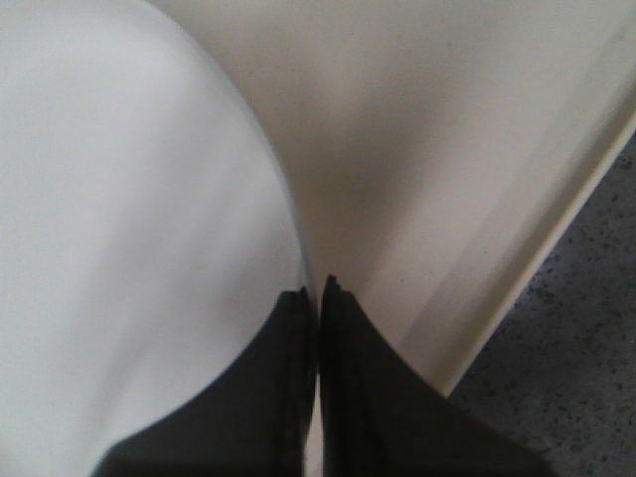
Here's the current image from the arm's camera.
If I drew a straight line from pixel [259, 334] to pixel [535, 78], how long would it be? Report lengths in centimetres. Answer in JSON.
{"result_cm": 11.8}
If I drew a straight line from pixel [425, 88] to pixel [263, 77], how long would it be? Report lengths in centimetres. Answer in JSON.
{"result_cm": 5.6}
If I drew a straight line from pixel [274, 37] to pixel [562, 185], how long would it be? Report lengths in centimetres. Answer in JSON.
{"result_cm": 10.6}
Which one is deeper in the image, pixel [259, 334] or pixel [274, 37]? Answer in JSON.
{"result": "pixel [274, 37]"}
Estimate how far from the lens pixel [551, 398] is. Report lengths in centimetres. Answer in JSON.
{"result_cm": 14.9}
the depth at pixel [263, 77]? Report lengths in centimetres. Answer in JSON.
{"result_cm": 17.0}
